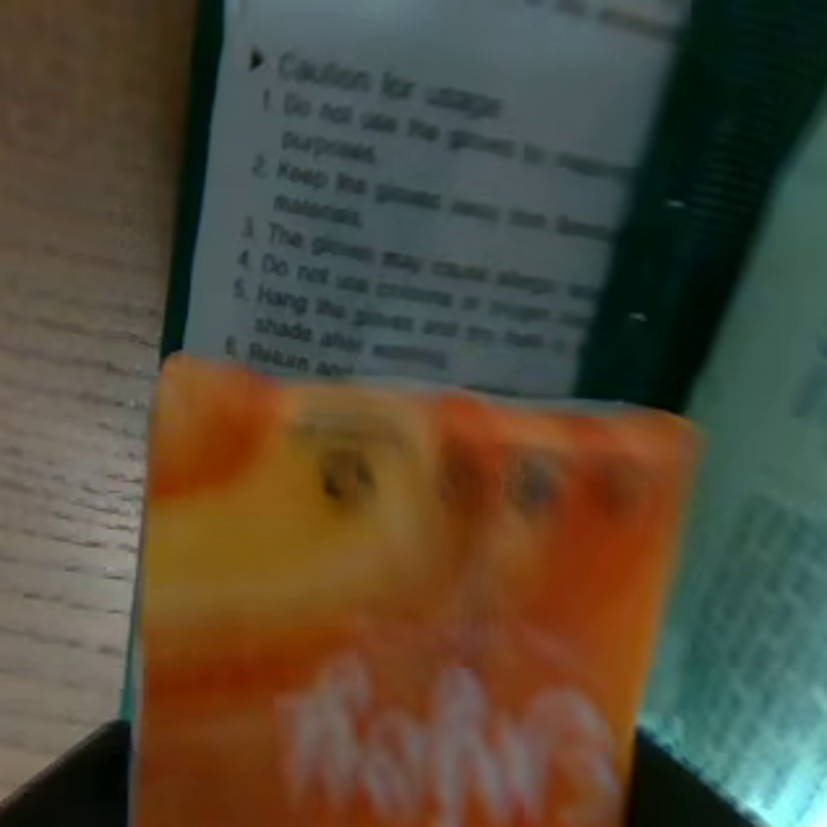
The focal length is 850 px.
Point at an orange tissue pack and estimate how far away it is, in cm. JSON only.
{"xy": [413, 538], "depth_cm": 7.2}
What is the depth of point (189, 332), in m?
0.108
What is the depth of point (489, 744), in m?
0.075
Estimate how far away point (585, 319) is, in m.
0.102
